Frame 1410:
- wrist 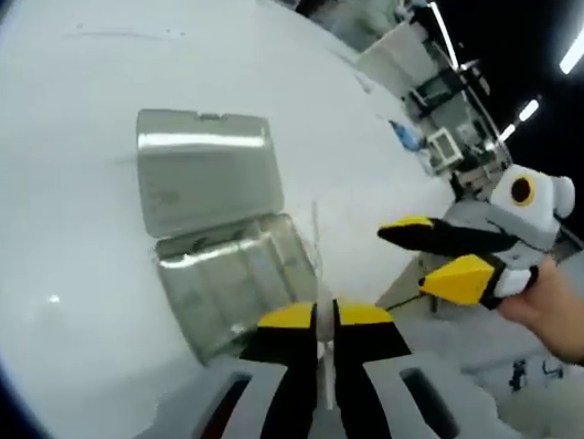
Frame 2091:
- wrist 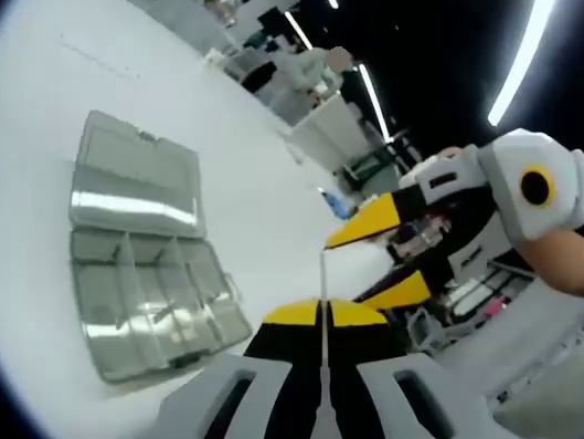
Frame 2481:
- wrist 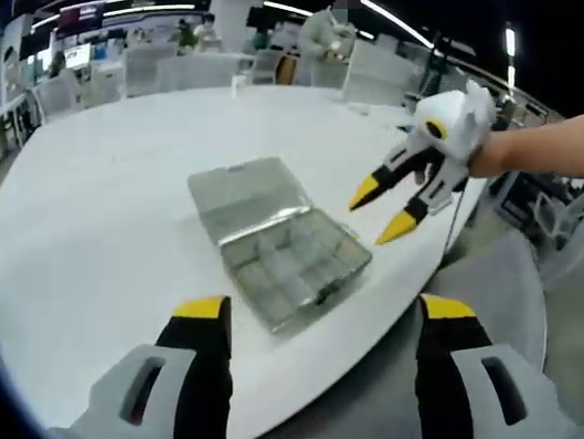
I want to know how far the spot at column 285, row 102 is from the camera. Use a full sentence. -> Along the camera's viewing axis, the spot at column 285, row 102 is 95.3 cm out.
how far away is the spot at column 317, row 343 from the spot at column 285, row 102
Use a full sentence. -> The spot at column 285, row 102 and the spot at column 317, row 343 sit about 97.0 cm from each other.
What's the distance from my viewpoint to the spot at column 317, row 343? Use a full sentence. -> The spot at column 317, row 343 appears at a camera distance of 24.7 cm.
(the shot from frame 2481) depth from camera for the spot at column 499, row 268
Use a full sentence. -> From the lens, the spot at column 499, row 268 is about 21.5 cm away.
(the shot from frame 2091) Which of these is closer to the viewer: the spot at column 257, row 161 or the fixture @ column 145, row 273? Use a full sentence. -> Of the spot at column 257, row 161 and the fixture @ column 145, row 273, the camera is closer to the fixture @ column 145, row 273.
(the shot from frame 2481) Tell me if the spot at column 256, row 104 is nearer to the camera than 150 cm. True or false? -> True.
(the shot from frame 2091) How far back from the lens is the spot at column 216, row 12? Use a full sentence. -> The spot at column 216, row 12 lies at roughly 207.6 cm from the camera.
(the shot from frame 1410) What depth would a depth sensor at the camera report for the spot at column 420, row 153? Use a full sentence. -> The distance between the lens and the spot at column 420, row 153 is 102.2 cm.
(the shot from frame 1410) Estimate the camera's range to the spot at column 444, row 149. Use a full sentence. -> The distance from the camera to the spot at column 444, row 149 is 105.3 cm.
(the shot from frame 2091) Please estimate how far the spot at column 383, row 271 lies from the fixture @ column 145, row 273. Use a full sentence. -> The straight-line distance between the spot at column 383, row 271 and the fixture @ column 145, row 273 is 115.7 cm.
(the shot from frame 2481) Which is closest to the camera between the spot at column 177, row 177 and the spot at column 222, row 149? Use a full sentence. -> Comparing the spot at column 177, row 177 with the spot at column 222, row 149, the nearer to the camera is the spot at column 177, row 177.
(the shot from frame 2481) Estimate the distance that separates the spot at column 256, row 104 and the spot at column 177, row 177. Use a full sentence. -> The Euclidean distance from the spot at column 256, row 104 to the spot at column 177, row 177 measures 58.7 cm.
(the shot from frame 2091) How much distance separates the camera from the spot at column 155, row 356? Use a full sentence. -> The depth of the spot at column 155, row 356 is 12.8 cm.
